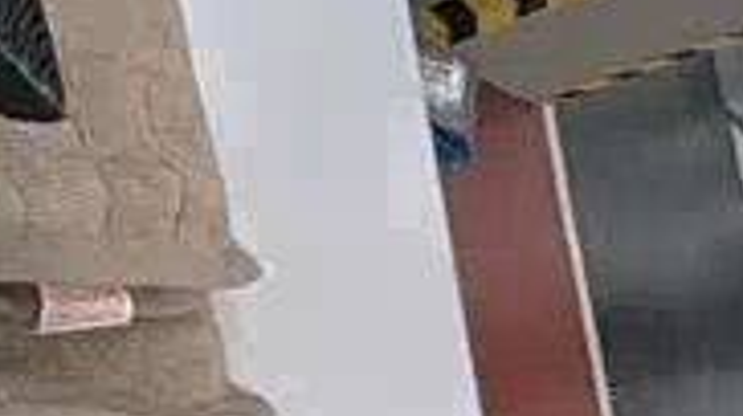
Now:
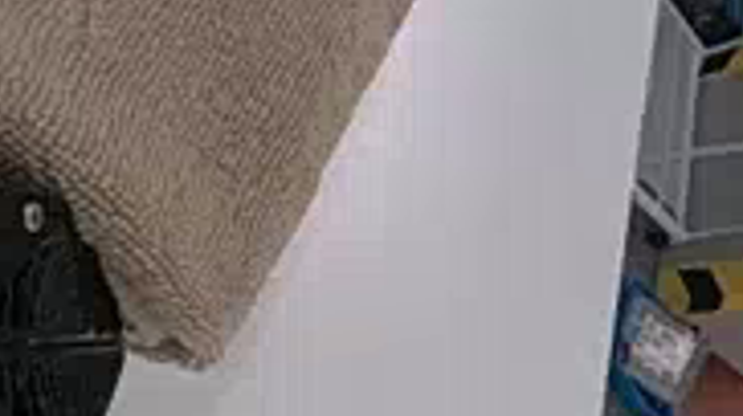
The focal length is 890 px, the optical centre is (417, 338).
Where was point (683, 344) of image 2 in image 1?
[456, 72]
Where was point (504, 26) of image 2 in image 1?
out of view
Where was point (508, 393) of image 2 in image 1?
out of view
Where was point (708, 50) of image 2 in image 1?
out of view
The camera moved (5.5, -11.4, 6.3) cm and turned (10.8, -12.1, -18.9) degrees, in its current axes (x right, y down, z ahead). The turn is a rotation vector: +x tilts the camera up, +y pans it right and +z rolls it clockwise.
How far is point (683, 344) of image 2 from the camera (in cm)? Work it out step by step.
In image 1: (456, 72)
Lens distortion: small
Corrected for the turn = (456, 72) rotated by (-10.8, 12.1, 18.9) degrees = (700, 295)
Shift in y = 295 − 344 = -49 px
Pixels from centre = 295 − 338 = -43 px
Depth = (focal length × move down − pixels from centre × move ahead) / shift = (890 × (-11.4) − (-43) × 6.3) / (-49) = (-10146 − (-270.9)) / (-49) = -9875.1 / (-49) = 201.5 cm
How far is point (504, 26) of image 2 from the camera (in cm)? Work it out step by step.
In image 1: out of view, so can't triangulate
Estimated depth ≈ 35.4 cm
